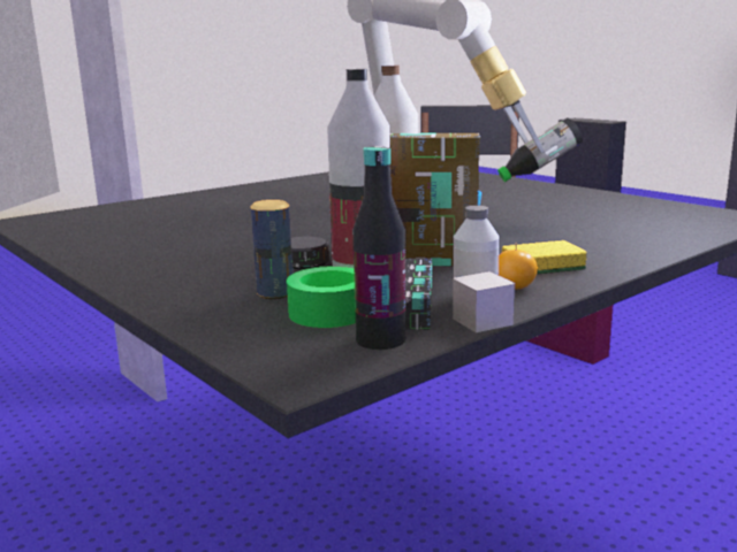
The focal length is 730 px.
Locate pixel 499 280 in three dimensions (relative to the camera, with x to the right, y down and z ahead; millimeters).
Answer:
(165, 5, 918)

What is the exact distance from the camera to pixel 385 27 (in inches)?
62.43

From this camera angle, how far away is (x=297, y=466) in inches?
78.57

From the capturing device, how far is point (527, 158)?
4.560ft

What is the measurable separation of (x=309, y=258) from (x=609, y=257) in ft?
1.634

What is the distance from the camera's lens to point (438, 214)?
1.153 metres

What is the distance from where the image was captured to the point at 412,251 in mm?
1176

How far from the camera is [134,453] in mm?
2088

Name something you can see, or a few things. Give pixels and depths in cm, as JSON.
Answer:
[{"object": "box", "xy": [418, 293], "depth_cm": 91.6}, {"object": "bottle", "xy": [551, 146], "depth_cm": 138.9}, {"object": "can", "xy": [309, 252], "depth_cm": 116.9}]

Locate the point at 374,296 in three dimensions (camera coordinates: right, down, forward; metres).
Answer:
(0.007, 0.023, 0.836)

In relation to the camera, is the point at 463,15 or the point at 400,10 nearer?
the point at 463,15

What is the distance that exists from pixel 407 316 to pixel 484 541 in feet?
3.169

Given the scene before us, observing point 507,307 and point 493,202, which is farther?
point 493,202

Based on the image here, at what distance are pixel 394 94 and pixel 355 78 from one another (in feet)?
0.659

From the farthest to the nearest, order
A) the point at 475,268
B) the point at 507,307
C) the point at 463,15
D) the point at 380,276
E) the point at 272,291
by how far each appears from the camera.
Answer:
the point at 463,15 > the point at 272,291 > the point at 475,268 > the point at 507,307 > the point at 380,276

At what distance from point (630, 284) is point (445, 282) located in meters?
0.278

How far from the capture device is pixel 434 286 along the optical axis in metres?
1.075

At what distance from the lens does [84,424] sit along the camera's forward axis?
225.9 centimetres
